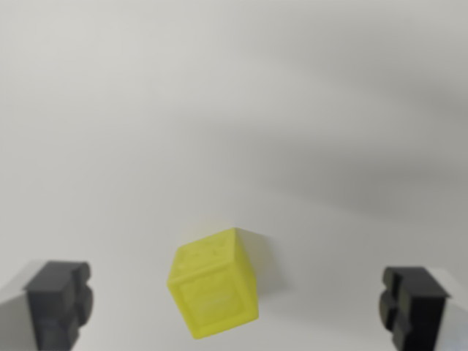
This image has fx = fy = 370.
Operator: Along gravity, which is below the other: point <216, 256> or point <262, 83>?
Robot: point <262, 83>
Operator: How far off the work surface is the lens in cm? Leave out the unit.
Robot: 29.1
